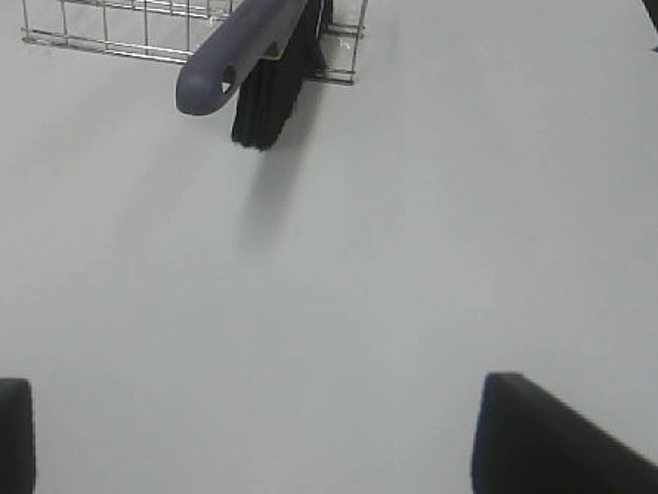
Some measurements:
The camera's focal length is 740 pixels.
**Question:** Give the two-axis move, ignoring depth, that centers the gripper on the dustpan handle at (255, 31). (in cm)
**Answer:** right by 0.9 cm, up by 2.7 cm

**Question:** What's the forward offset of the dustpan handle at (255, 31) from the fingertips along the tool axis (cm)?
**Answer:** 36.5 cm

